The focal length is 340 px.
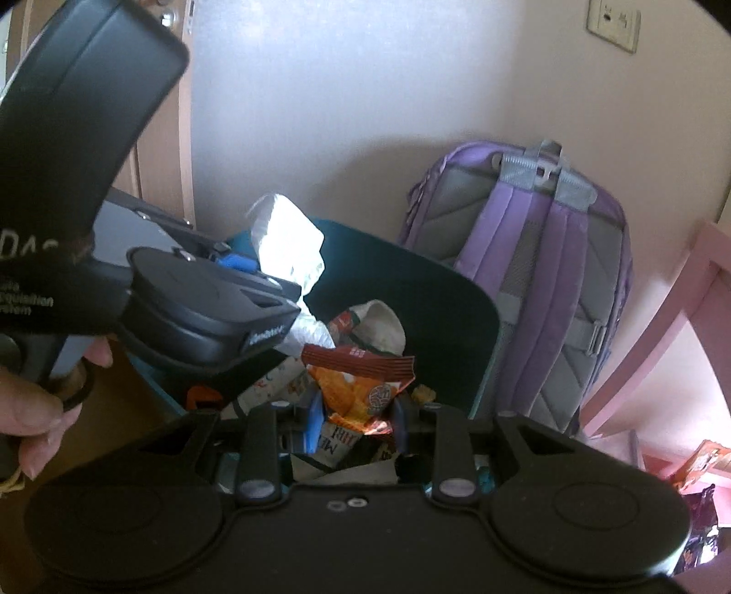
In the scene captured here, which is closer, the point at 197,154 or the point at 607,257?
the point at 607,257

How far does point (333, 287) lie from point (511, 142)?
353 millimetres

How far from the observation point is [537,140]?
1.350 feet

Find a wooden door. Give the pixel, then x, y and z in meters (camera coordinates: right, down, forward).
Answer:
[160,151], at (-0.403, -0.323, 0.542)

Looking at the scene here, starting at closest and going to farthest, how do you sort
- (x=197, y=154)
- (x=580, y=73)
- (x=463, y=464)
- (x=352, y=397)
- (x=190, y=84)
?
1. (x=463, y=464)
2. (x=352, y=397)
3. (x=580, y=73)
4. (x=190, y=84)
5. (x=197, y=154)

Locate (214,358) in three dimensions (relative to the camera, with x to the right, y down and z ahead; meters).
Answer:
(-0.041, 0.013, 0.088)

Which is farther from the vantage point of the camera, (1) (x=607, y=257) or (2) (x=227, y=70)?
(2) (x=227, y=70)

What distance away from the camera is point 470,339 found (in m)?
0.276

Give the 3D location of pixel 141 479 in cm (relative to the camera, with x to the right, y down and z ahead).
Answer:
(-4.4, 3.4, 5.2)

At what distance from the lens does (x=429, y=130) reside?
1.550 feet

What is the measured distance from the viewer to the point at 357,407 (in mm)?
133

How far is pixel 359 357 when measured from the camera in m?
0.138

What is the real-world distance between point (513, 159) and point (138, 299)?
45.4 cm

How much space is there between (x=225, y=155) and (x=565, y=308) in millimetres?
688

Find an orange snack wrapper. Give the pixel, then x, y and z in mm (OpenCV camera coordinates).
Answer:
(361, 379), at (0, 27, 135)

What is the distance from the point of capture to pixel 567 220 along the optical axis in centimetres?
36.3

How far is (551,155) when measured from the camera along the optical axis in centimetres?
37.2

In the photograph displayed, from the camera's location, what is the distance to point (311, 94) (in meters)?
0.501

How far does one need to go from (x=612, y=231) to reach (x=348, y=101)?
0.453 metres
